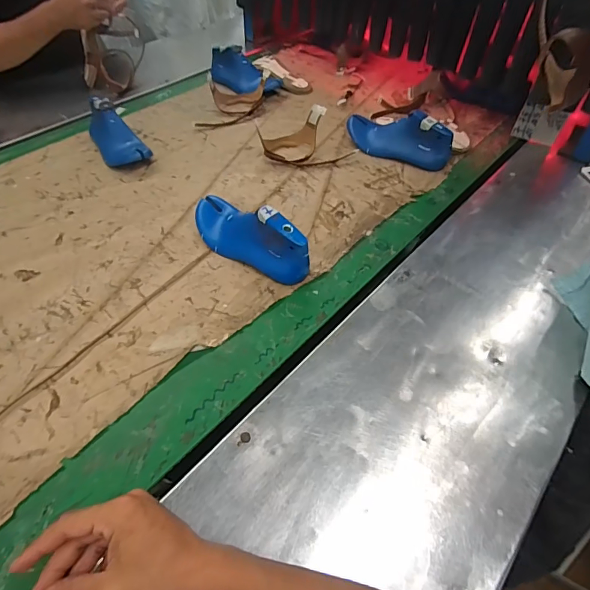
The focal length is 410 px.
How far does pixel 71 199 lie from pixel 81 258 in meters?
0.172

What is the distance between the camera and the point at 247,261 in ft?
2.060

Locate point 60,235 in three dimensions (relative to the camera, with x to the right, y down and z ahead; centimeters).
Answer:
(-39.8, -10.0, 67.5)

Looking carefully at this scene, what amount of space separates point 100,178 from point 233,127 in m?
0.316

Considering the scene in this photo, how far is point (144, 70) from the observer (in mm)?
1474

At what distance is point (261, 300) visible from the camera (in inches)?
23.30

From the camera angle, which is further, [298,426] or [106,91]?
[106,91]

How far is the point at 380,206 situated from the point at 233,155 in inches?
13.13

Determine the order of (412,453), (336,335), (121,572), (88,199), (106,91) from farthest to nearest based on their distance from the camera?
(106,91) → (88,199) → (336,335) → (412,453) → (121,572)

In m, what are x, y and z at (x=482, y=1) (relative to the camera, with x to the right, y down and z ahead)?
(0.384, -0.604, 0.829)

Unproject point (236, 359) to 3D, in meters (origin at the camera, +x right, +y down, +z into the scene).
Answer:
(-0.077, 0.085, 0.533)

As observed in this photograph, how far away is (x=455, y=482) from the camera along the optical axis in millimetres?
451

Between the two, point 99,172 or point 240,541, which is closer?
point 240,541

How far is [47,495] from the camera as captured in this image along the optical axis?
0.418 m

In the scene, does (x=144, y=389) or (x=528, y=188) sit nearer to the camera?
(x=144, y=389)

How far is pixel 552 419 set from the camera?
0.503 meters

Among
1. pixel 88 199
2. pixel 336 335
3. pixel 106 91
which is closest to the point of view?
pixel 336 335

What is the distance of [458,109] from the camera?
3.295 ft

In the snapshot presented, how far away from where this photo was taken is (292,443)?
0.466 m

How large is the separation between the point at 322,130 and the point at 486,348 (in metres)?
0.618

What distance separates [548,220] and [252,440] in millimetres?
644

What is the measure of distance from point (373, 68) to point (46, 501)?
1273mm

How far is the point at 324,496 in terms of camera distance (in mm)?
433
